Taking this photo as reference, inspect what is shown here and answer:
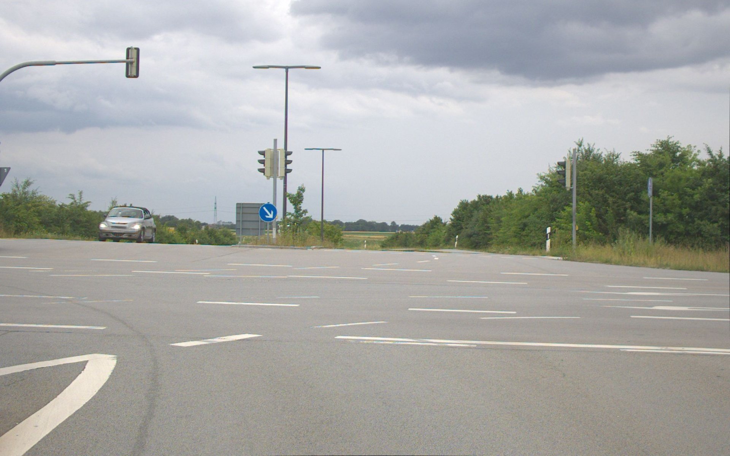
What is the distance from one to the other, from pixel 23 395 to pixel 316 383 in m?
2.38

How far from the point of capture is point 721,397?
10.7 metres

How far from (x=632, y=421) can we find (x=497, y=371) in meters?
2.66

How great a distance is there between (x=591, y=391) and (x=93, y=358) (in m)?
4.49

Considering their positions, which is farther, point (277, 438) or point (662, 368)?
point (662, 368)

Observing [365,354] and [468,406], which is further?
[365,354]

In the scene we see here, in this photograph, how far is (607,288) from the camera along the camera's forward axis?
23946 millimetres

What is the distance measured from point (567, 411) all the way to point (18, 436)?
13.2 ft

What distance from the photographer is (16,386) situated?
1016cm

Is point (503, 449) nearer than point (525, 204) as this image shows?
Yes

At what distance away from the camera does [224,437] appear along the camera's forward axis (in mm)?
8358

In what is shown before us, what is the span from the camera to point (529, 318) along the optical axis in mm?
17144

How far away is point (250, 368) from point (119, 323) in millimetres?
3697

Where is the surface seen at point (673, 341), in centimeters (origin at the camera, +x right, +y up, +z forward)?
(353, -133, 1476)

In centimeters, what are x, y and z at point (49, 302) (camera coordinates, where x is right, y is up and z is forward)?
(-421, -105, 1749)

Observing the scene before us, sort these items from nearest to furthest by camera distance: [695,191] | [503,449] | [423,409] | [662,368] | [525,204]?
[503,449] < [423,409] < [662,368] < [695,191] < [525,204]

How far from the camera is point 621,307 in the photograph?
19.2 m

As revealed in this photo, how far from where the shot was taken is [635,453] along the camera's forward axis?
323 inches

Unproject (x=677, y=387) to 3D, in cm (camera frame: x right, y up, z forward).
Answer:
(270, -140, 1116)

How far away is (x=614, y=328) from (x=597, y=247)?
23.1 meters

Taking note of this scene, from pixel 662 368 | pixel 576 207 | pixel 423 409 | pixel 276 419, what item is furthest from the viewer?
pixel 576 207

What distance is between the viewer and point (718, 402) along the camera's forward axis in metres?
10.3

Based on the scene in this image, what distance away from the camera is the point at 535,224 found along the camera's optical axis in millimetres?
58565
